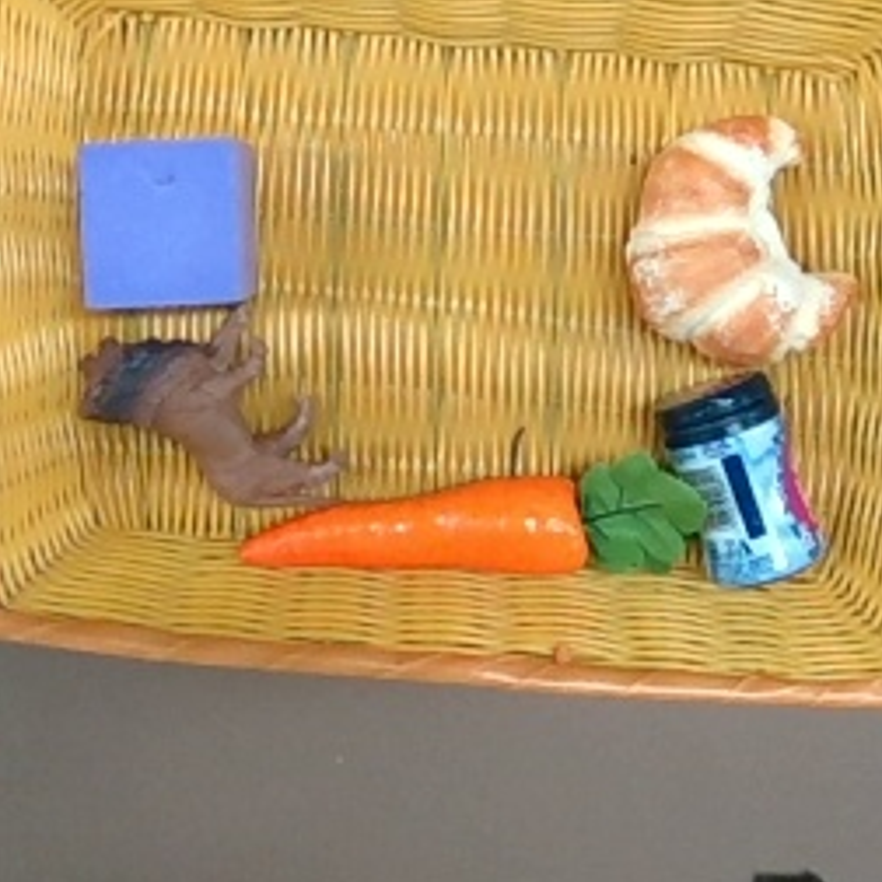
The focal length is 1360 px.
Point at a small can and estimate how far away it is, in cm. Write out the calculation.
Position in the image: (726, 432)
Opposite edges: (710, 386), (774, 578)
Size in pixels = sqrt((774 - 710)^2 + (578 - 386)^2) = 202 px
Physical size: about 7.9 cm
Distance from the camera = focal length * physical size / size in pixels = 1360 * 7.9 / 202 = 53.2 cm
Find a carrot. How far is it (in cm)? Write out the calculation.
Position in the image: (516, 523)
Opposite edges: (274, 525), (582, 525)
Size in pixels = 582 - 274 = 308 px
Physical size: about 12.6 cm
Distance from the camera = focal length * physical size / size in pixels = 1360 * 12.6 / 308 = 55.6 cm
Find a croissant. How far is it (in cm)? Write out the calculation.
Position in the image: (715, 278)
Opposite edges: (683, 138), (772, 358)
Size in pixels = sqrt((772 - 683)^2 + (358 - 138)^2) = 237 px
Physical size: about 9.2 cm
Distance from the camera = focal length * physical size / size in pixels = 1360 * 9.2 / 237 = 52.8 cm
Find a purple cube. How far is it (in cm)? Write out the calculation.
Position in the image: (166, 204)
Opposite edges: (80, 226), (252, 220)
Size in pixels = sqrt((252 - 80)^2 + (226 - 220)^2) = 172 px
Physical size: about 6.4 cm
Distance from the camera = focal length * physical size / size in pixels = 1360 * 6.4 / 172 = 50.6 cm
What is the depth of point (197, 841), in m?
0.59
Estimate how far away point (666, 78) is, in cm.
55.2
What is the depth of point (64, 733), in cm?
59.2
